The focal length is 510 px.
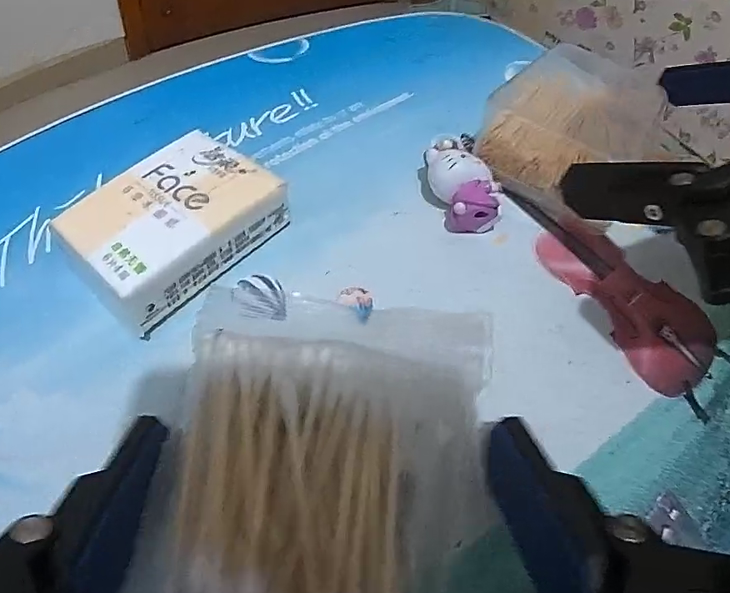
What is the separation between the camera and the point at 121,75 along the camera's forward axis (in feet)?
3.995

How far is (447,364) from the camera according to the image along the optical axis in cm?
14.1

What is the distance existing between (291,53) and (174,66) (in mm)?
1223

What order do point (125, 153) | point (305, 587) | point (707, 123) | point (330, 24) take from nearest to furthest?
point (305, 587) < point (125, 153) < point (707, 123) < point (330, 24)

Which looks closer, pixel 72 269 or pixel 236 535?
pixel 236 535

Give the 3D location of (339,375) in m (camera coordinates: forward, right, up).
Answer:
(0.132, -0.007, -0.021)

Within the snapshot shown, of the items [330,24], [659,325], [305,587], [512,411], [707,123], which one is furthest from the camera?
[330,24]

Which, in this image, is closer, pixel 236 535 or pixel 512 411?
pixel 236 535

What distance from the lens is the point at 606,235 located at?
177 mm

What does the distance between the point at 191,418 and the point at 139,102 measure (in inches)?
6.60

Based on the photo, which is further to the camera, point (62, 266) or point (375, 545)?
point (62, 266)

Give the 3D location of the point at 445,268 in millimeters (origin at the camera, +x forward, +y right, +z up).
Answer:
(162, 26, 9)

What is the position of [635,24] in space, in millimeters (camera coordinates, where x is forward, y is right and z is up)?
(953, 644, 625)

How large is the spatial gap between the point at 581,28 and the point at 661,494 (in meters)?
1.317

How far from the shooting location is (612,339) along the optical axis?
0.487ft

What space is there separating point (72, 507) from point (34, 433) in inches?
2.44

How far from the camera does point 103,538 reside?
7.1 centimetres

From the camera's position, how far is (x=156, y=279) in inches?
5.05

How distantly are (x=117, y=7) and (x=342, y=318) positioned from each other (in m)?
1.437

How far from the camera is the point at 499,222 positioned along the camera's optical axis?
0.177m

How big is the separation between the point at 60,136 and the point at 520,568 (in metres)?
0.244

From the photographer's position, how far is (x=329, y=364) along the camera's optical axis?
0.441ft

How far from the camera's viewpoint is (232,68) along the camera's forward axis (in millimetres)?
235
